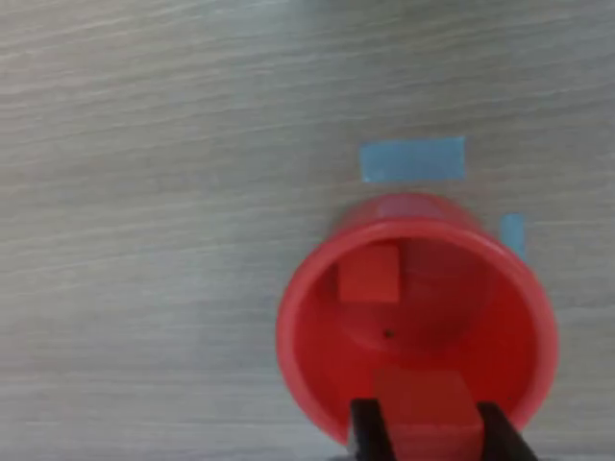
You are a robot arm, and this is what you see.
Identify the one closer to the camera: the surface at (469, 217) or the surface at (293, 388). surface at (293, 388)
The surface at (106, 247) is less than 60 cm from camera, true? yes
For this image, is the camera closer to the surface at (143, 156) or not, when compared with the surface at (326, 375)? no
